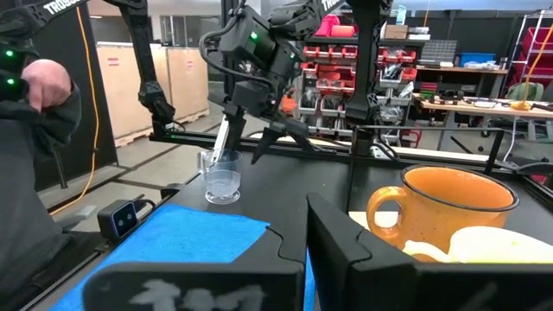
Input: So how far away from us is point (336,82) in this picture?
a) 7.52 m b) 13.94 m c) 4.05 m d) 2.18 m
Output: d
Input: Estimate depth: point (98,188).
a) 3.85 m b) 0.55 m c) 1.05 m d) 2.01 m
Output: d
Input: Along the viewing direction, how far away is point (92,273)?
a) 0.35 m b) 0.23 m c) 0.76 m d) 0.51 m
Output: a
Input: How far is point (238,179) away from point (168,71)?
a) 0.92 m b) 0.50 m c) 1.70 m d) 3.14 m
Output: d
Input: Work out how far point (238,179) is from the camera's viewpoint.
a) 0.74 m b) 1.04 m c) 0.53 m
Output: c
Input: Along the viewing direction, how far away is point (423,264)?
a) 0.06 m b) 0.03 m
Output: b
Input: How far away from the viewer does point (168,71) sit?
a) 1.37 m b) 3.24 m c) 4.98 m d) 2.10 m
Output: b
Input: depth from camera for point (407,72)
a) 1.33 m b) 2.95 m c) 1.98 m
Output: c
